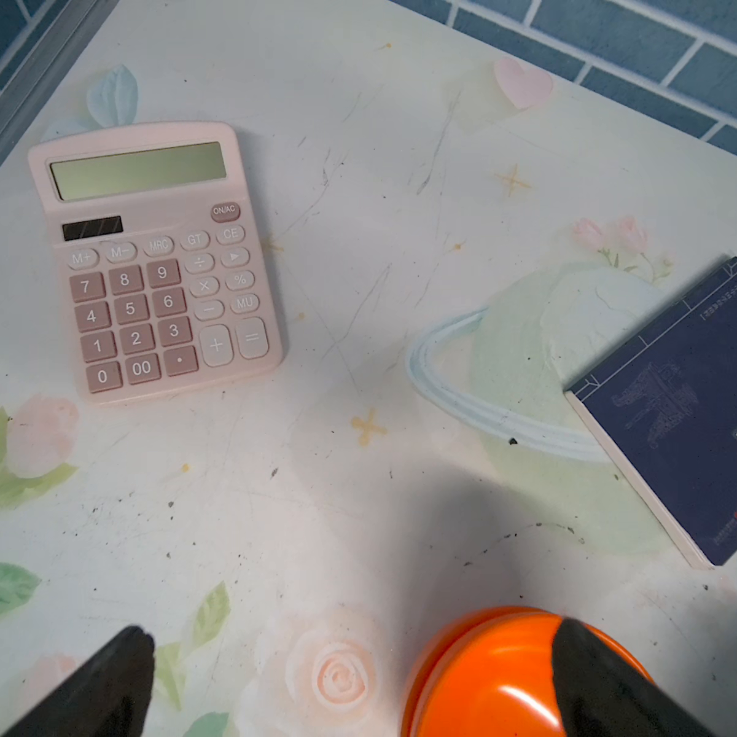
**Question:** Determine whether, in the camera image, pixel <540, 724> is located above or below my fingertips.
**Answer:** In the camera image, pixel <540, 724> is below the fingertips.

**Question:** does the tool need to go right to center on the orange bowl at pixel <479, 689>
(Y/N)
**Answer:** Y.

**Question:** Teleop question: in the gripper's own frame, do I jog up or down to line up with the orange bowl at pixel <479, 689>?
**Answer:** In the gripper's own frame, the vertical direction toward the orange bowl at pixel <479, 689> is down.

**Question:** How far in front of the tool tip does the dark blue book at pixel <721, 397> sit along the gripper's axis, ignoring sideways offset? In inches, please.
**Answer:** About 7.3in along the axis.

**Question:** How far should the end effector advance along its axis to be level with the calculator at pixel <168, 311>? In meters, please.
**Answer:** Approximately 0.170m.

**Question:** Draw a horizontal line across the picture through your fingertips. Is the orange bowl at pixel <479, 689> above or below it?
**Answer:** The orange bowl at pixel <479, 689> appears below the fingertips in the picture.

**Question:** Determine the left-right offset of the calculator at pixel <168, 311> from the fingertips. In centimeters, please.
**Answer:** 10.7cm to the left to line up with the calculator at pixel <168, 311>.

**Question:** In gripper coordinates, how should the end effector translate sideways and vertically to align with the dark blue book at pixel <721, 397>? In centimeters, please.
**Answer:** To line the gripper up with the dark blue book at pixel <721, 397> in its own frame, it should move 25.1cm to the right and 4.5cm down.

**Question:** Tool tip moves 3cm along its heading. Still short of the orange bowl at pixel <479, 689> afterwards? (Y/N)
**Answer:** Y.

